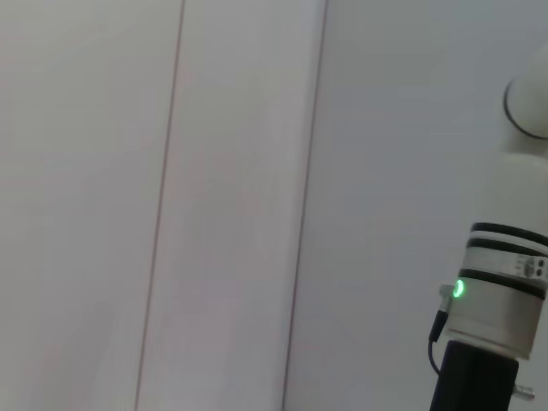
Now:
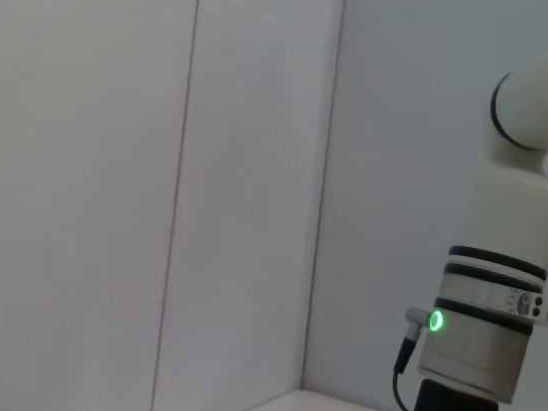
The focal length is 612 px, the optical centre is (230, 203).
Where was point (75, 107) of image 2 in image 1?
[54, 149]
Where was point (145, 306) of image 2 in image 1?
[124, 349]
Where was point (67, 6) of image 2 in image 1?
[48, 48]
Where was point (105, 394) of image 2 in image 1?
out of view
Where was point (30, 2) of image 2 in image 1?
[10, 45]
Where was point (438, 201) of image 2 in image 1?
[417, 235]
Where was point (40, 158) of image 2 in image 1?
[18, 203]
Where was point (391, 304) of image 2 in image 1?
[371, 337]
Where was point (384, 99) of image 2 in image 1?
[363, 131]
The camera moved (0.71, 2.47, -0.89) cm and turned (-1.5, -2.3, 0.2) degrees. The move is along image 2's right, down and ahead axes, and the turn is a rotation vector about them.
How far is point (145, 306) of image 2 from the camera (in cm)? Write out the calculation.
In image 1: (124, 349)
Lens distortion: small
Without the rotation = (124, 349) rotated by (1.5, 2.3, -0.2) degrees = (150, 332)
Parallax in y = 332 - 306 = 26 px
Pixels from centre = 332 - 203 = 129 px
Depth = (focal length × move down - pixels from centre × move ahead) / parallax = (612 × 2.47 - 129 × (-0.89)) / 26 = (1511.64 - (-114.81)) / 26 = 1626.45 / 26 = 62.6 cm
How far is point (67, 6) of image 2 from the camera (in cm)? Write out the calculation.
In image 1: (48, 48)
Lens distortion: small
Without the rotation = (48, 48) rotated by (1.5, 2.3, -0.2) degrees = (73, 33)
Parallax in y = 33 - 6 = 27 px
Pixels from centre = 33 - 203 = -170 px
Depth = (focal length × move down - pixels from centre × move ahead) / parallax = (612 × 2.47 - (-170) × (-0.89)) / 27 = (1511.64 - 151.3) / 27 = 1360.34 / 27 = 50.4 cm
